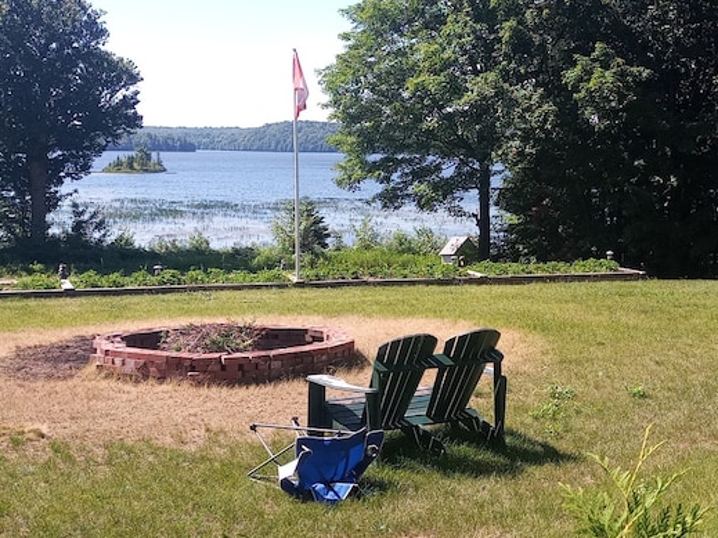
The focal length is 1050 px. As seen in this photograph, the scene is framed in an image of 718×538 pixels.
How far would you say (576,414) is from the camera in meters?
9.34

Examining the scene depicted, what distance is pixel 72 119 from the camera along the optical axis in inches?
1542

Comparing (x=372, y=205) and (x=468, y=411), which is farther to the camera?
(x=372, y=205)

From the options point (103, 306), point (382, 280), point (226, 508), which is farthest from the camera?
point (382, 280)

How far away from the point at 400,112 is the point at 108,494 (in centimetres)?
2403

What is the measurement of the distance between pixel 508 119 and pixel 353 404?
20.6 m

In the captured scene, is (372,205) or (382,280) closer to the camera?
(382,280)

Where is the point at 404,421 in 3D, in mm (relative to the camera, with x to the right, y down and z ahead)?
(372, 1179, 8241)

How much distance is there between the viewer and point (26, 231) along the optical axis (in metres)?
38.1

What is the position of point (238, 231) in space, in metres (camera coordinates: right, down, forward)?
(-4.88, -1.60, 45.49)

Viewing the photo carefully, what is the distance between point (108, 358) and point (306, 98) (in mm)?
10216

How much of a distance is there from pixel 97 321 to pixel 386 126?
54.8 ft

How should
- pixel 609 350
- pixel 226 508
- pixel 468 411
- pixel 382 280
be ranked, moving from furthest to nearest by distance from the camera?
pixel 382 280 → pixel 609 350 → pixel 468 411 → pixel 226 508

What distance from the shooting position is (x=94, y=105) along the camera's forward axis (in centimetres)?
3960

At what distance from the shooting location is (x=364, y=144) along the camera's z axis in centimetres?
3154

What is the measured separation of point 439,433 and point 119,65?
33999 millimetres

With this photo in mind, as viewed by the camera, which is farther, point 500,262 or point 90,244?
point 90,244

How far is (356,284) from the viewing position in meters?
20.2

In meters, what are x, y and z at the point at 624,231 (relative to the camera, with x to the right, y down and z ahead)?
(7.73, -1.09, 29.78)

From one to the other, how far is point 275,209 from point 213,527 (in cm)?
5301

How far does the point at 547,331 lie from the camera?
1378cm

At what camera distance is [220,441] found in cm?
878

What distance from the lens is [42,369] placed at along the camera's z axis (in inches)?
464
